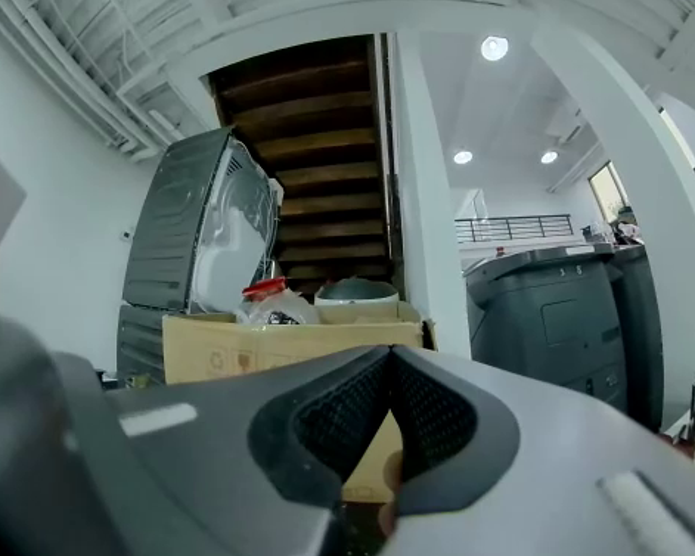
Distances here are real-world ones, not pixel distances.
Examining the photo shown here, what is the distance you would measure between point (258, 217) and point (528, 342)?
1.30 metres

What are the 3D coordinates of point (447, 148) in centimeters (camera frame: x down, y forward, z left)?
(-313.3, 442.0, -235.0)

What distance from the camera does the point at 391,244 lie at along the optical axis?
226.3 cm

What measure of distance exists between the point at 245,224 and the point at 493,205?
6.45m

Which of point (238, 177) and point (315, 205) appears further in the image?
point (315, 205)

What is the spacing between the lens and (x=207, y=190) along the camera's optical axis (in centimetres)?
83.6

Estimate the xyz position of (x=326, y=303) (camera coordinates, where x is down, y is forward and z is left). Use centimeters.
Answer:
(14.3, 129.3, 11.8)

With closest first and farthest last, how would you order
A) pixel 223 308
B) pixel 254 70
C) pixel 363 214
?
pixel 223 308, pixel 254 70, pixel 363 214

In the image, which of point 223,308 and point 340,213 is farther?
point 340,213

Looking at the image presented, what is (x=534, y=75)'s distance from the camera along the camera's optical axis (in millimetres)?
2090

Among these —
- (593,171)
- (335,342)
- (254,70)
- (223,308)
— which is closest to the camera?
(335,342)

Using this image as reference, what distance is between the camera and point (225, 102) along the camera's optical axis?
4.503 feet

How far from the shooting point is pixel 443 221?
0.56 metres

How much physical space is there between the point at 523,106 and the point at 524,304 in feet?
17.10

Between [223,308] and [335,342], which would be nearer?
[335,342]

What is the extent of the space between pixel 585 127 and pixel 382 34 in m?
5.56

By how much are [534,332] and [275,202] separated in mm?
1421

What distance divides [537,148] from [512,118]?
1.40m

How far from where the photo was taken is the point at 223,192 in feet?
2.96

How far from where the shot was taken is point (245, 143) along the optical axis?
996mm

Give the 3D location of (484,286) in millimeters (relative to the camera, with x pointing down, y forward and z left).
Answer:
(43, 671, -462)

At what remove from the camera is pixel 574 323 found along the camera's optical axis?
1.561 ft

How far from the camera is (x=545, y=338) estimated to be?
0.50 m
